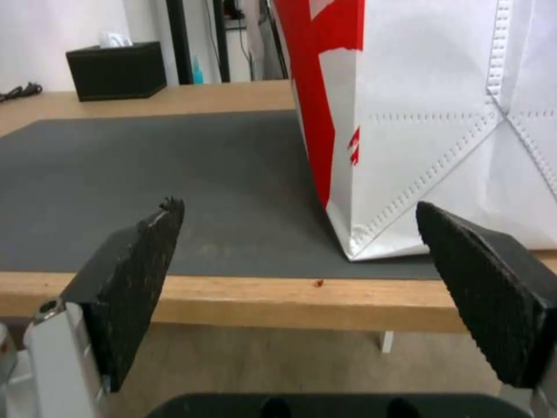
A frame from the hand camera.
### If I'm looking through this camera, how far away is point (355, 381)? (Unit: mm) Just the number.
1034

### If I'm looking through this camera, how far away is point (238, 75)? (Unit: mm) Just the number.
1838

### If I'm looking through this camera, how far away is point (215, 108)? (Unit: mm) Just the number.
630

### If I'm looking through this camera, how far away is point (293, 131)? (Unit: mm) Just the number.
497

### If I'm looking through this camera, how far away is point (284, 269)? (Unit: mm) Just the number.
266

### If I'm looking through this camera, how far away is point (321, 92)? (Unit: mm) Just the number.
236

